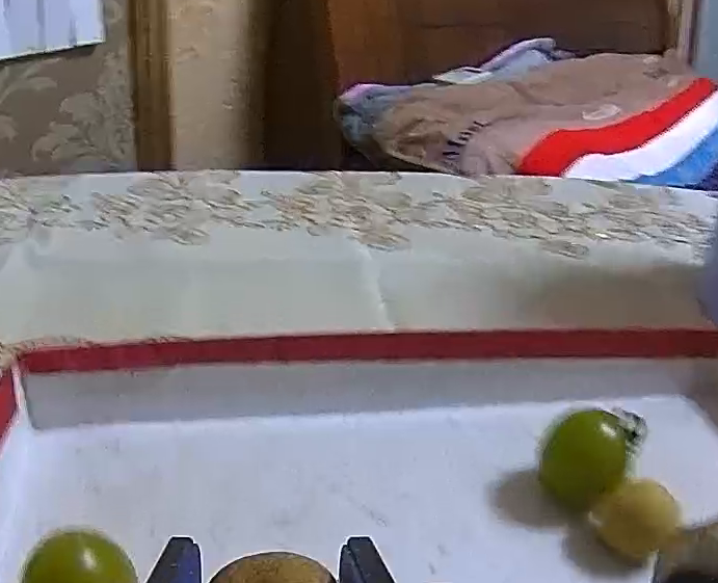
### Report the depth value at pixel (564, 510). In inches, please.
10.6in

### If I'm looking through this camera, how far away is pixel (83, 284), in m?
0.406m

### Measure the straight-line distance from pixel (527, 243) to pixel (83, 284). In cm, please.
27.8cm

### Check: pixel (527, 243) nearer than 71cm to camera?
Yes

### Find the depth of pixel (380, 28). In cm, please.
123.6cm

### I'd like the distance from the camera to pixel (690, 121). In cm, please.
152.6cm

